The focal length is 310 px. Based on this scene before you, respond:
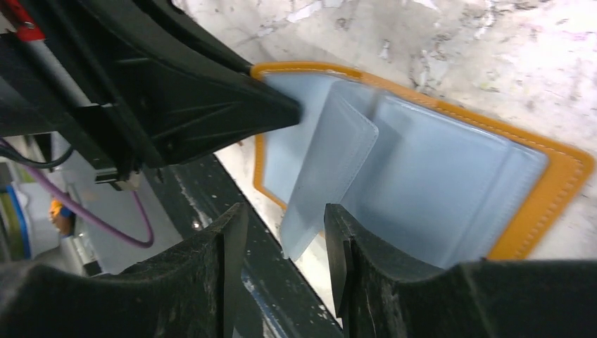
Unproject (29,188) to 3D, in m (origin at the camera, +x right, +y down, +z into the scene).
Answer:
(-1.608, 0.102, 1.784)

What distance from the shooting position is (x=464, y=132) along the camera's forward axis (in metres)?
0.12

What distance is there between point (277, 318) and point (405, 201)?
0.17 m

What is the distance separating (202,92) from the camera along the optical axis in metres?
0.14

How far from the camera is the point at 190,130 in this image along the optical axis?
0.528 ft

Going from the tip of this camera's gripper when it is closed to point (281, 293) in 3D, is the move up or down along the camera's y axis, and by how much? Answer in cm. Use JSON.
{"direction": "down", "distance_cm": 7.9}

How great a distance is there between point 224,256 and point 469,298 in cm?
8.0

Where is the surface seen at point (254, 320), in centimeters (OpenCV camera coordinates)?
(-4.2, 13.3, 27.2)

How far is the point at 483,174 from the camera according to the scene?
0.12m

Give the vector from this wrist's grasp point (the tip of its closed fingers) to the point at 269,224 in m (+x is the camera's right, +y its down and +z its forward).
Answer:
(-0.017, 0.023, 0.084)

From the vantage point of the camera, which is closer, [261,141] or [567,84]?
[567,84]

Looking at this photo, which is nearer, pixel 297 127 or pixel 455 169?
pixel 455 169

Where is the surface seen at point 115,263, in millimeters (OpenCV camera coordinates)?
(-342, 169, 556)

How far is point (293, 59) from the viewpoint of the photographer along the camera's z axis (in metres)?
0.19

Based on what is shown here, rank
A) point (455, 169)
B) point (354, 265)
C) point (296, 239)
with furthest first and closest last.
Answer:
point (296, 239), point (455, 169), point (354, 265)

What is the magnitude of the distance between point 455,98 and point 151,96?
136 millimetres

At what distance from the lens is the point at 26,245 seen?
1803 mm

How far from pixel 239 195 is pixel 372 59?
15.3cm

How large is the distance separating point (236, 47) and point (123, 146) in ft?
0.37

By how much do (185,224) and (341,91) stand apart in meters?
0.24

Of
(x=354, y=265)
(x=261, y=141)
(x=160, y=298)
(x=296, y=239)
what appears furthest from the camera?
(x=261, y=141)

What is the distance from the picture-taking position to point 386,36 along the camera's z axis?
0.14 meters

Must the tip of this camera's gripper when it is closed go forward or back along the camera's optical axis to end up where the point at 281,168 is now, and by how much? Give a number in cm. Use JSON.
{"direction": "forward", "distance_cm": 5.6}

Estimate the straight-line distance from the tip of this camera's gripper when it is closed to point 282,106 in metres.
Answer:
0.06

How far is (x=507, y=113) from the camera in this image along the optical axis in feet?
0.39

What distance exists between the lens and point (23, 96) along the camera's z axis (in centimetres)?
10.5

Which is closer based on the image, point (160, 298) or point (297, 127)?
point (160, 298)
